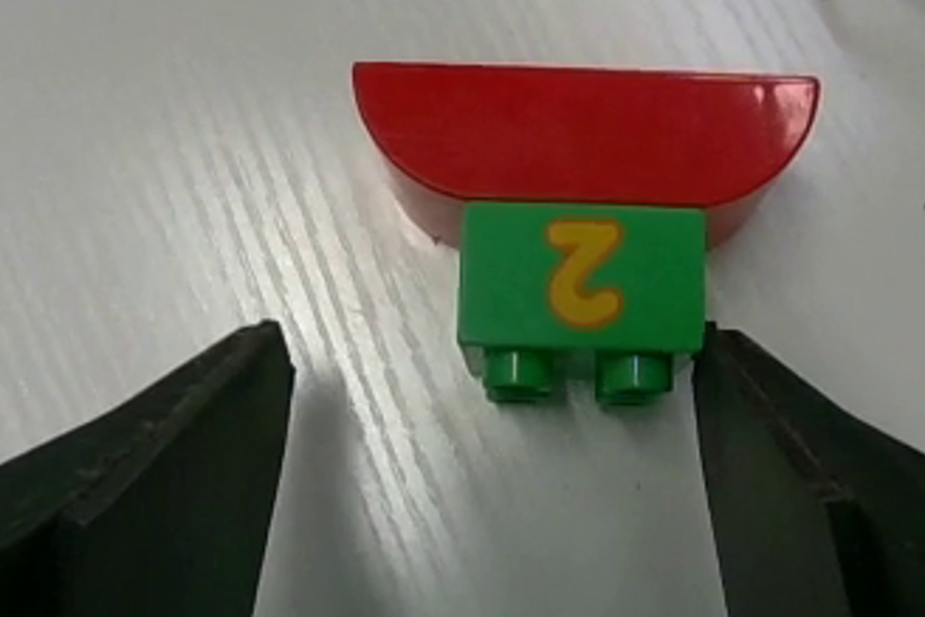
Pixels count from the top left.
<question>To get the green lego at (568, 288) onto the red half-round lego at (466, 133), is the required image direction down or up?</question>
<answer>up</answer>
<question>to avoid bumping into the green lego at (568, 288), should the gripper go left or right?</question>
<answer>left</answer>
